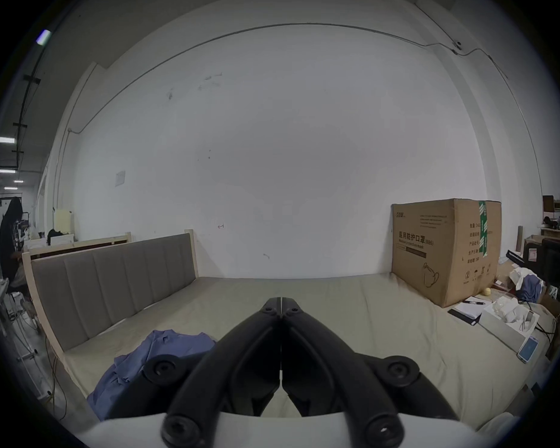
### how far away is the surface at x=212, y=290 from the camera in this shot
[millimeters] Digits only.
965

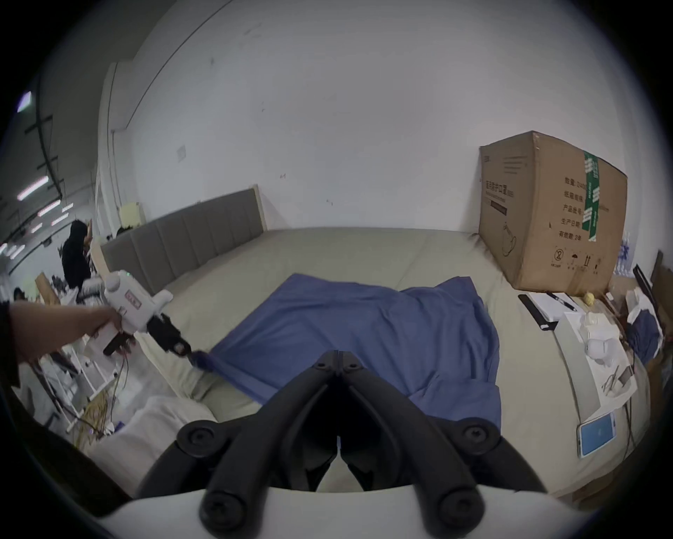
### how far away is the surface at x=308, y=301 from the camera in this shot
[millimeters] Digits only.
550

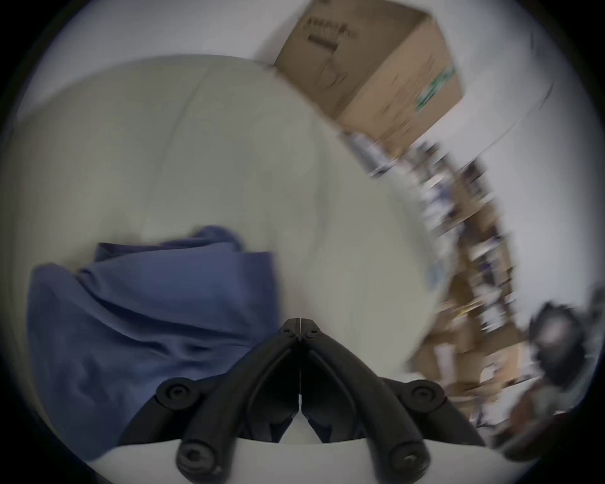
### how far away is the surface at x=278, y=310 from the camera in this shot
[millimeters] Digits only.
166

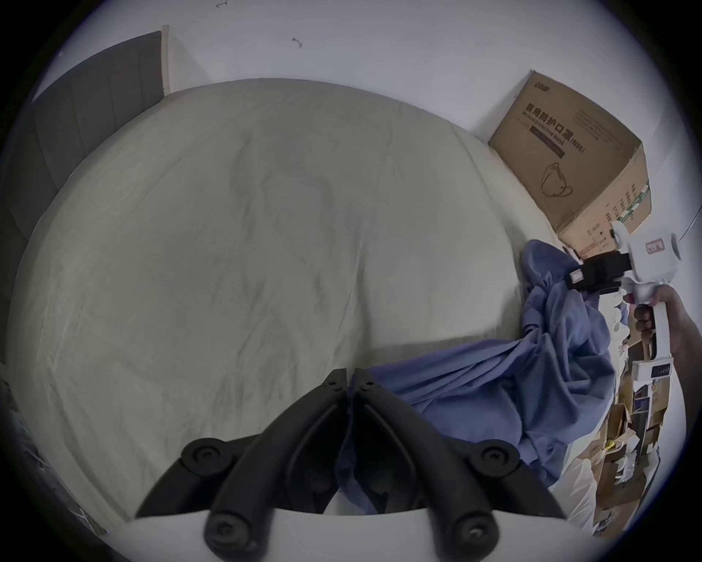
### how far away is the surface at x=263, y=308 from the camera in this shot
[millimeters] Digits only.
134

